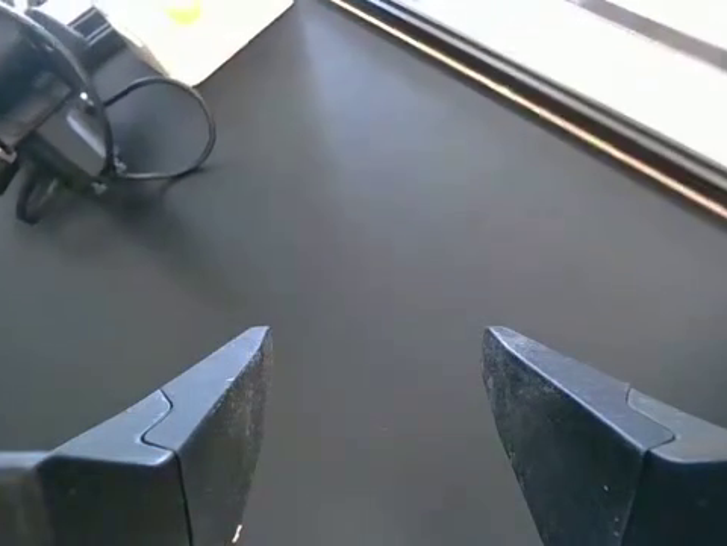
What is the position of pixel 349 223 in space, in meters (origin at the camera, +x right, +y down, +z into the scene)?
(-0.013, -0.042, 0.423)

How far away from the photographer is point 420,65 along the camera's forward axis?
19.36 inches

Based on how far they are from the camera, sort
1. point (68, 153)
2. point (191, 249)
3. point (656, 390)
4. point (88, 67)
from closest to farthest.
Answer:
1. point (656, 390)
2. point (68, 153)
3. point (191, 249)
4. point (88, 67)

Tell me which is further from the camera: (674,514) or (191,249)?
(191,249)

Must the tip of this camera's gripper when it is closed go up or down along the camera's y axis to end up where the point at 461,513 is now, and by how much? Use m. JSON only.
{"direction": "down", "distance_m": 0.134}

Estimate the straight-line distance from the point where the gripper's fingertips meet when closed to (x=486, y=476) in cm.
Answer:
24.9

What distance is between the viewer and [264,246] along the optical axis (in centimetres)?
42.9

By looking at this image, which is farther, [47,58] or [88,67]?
[88,67]

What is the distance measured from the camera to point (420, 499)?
31.9cm

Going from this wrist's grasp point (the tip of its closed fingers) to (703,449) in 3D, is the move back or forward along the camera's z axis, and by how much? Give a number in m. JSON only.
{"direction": "back", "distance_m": 0.049}

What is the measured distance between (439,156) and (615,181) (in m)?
0.142

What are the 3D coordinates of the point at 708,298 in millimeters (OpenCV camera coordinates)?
(236, 17, 343)

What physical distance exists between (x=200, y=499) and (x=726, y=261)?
40.1 centimetres

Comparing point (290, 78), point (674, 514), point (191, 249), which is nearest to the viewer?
point (674, 514)

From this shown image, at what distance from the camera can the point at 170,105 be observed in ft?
1.770

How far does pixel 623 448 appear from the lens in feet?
0.216

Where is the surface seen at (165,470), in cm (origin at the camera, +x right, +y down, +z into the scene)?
(-2.2, 2.2, 5.3)

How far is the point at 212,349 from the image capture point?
1.291 feet

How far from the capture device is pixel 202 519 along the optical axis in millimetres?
64

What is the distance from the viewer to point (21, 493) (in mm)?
33

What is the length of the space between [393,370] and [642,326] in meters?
0.175

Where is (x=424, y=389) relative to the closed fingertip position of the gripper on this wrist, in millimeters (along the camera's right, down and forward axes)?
(37, 64, 241)

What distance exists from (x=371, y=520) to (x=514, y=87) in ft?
1.244

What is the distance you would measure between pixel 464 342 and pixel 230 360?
0.292 m

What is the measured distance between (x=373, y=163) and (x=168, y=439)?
407 millimetres

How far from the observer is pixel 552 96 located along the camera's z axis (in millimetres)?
427
